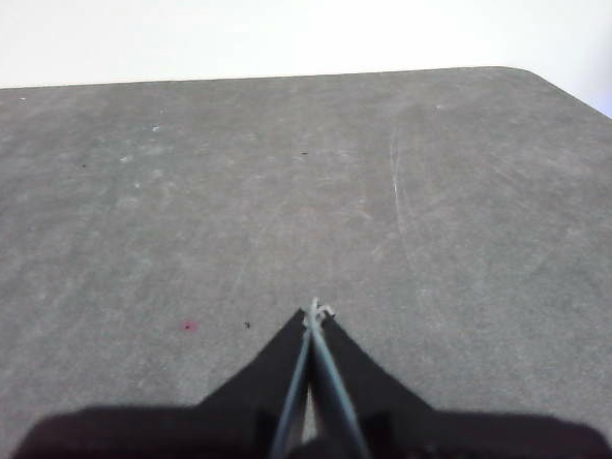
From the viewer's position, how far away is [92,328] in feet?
0.961

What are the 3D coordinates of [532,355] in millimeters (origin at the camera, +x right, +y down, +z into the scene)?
(131, 72, 267)

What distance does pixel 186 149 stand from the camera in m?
0.512

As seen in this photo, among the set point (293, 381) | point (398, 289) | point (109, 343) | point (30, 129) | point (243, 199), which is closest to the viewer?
point (293, 381)

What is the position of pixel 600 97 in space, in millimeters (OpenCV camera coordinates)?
(502, -225, 787)

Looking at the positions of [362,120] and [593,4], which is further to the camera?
[593,4]

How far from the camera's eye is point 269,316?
0.297m

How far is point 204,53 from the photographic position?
0.692m

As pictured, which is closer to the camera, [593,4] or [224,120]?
[224,120]

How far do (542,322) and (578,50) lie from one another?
635 mm

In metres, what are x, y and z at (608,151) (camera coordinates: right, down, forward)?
(0.318, -0.082, 0.486)

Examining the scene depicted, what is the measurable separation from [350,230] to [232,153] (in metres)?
0.188

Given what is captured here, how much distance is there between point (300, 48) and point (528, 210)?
44.6 cm

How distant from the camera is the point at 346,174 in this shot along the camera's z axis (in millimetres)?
456

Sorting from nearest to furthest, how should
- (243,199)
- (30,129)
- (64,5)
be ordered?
(243,199) → (30,129) → (64,5)

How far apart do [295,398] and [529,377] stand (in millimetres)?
210

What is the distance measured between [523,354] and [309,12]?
0.571m

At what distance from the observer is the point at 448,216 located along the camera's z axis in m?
0.389

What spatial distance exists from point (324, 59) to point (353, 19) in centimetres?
7.0

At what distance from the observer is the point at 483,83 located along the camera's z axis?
0.690 metres

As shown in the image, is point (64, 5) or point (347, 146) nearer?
point (347, 146)

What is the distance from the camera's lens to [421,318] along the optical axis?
0.960 ft

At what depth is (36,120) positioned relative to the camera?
58.7 cm
